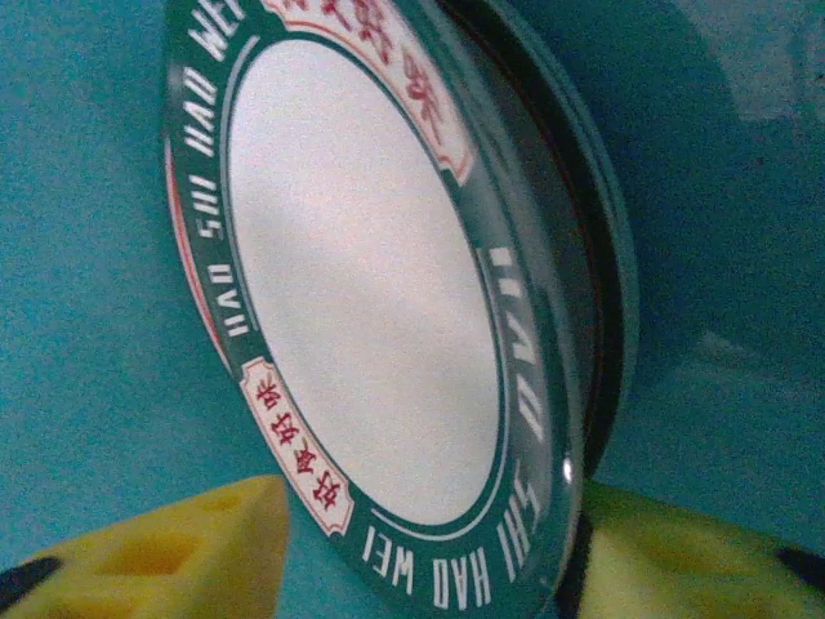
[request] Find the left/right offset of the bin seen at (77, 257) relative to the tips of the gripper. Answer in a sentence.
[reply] The side offset from the fingertips to the bin seen at (77, 257) works out to 12.4 cm left.
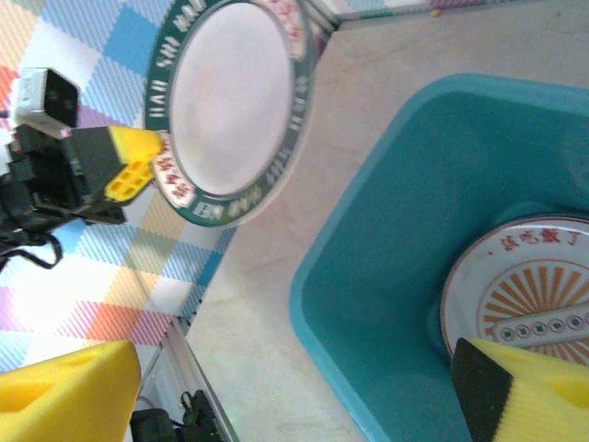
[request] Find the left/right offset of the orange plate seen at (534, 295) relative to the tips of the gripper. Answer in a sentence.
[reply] The side offset from the fingertips to the orange plate seen at (534, 295) works out to 21.0 cm right.
